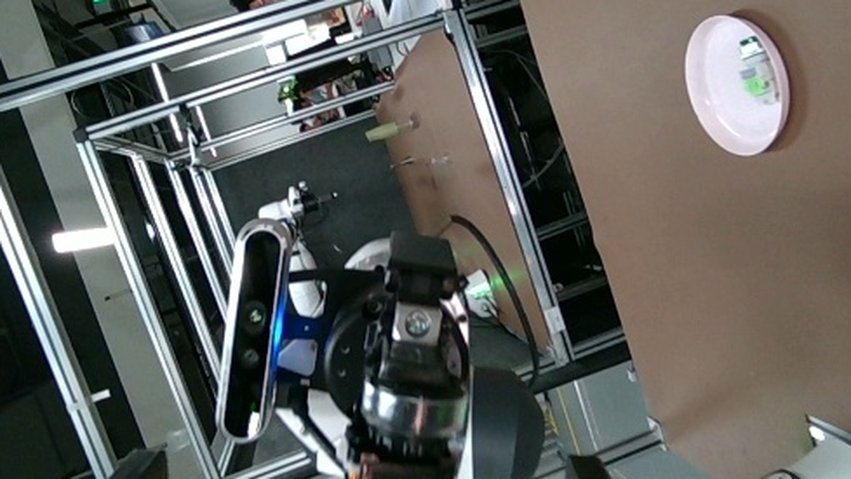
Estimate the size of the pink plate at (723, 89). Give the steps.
True size ≈ 18.0 cm
Edge pixels: (737, 18), (737, 154)
Size in pixels = 154 − 18 = 136 px
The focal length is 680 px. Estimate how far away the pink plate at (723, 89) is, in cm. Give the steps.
Distance from the camera = focal length × true size ÷ size in pixels = 680 × 18.0 ÷ 136 = 90.0 cm
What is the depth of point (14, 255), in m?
1.294
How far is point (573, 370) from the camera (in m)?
2.187
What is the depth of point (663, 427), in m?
1.532
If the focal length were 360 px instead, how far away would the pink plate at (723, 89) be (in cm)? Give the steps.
Distance from the camera = focal length × true size ÷ size in pixels = 360 × 18.0 ÷ 136 = 47.6 cm
